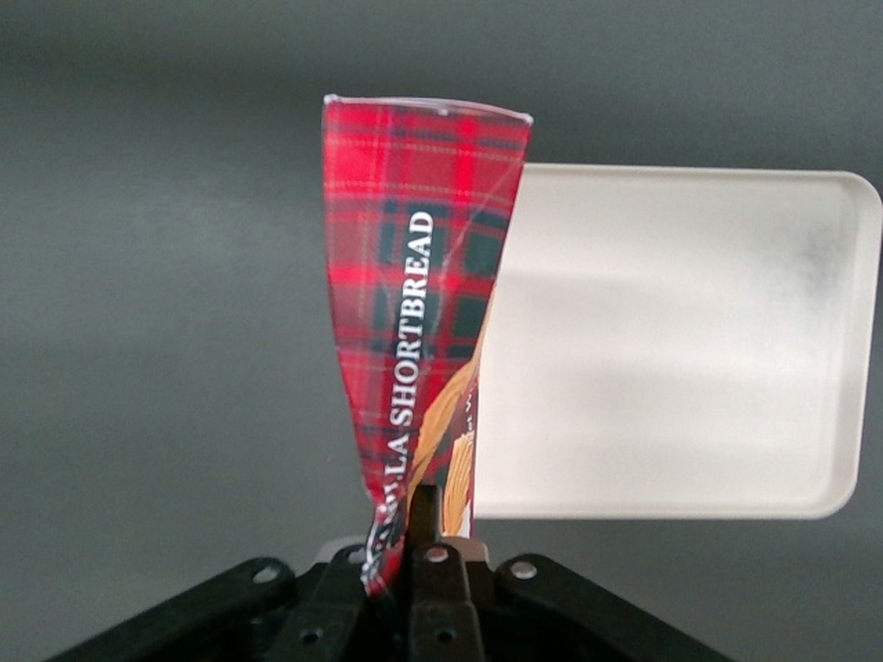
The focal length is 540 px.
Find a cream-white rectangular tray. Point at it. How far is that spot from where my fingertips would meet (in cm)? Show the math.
Where the fingertips would meet: pixel (406, 509), depth ~ 16.3 cm
Cream-white rectangular tray: pixel (679, 338), depth ~ 41.1 cm
Forward = object depth - fingertip depth = 41.1 - 16.3 = 24.8 cm
Right of the fingertips ~ 19.2 cm
Down from the fingertips ~ -5.2 cm
Distance = sqrt(forward**2 + right**2 + down**2) = sqrt(24.8**2 + 19.2**2 + (-5.2)**2) = 31.8 cm
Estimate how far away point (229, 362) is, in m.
0.411
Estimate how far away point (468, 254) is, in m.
0.103
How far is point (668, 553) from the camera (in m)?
0.432
